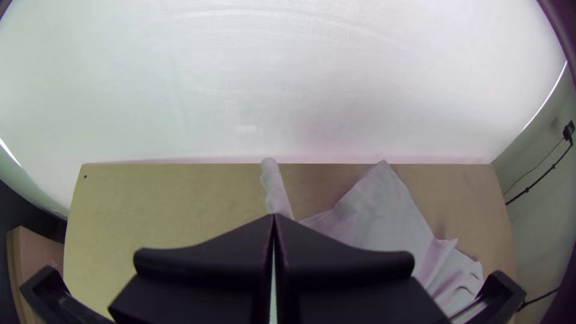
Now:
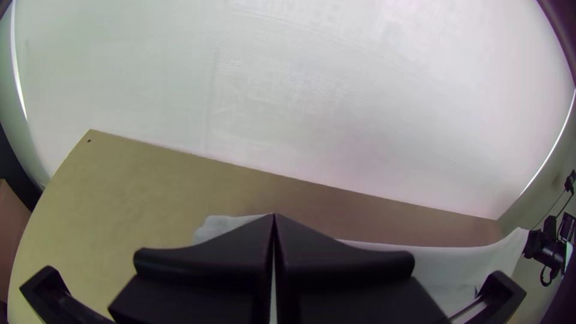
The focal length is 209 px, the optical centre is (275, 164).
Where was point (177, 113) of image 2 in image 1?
[149, 133]
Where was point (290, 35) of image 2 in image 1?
[223, 46]
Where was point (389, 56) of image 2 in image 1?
[336, 38]
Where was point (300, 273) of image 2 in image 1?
on the gripper
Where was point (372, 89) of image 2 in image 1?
[323, 73]
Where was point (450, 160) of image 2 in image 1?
[426, 119]
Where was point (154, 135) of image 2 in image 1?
[137, 153]
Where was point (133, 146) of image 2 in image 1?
[123, 170]
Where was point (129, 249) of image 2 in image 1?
hidden
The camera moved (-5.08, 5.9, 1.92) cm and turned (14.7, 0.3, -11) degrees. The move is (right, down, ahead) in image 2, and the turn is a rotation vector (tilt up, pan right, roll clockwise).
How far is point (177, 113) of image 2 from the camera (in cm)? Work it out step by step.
In image 1: (149, 133)
Lens distortion: too large to triangulate
Depth ≈ 25.9 cm
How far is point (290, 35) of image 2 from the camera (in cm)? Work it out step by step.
In image 1: (223, 46)
Lens distortion: too large to triangulate
Depth ≈ 19.1 cm
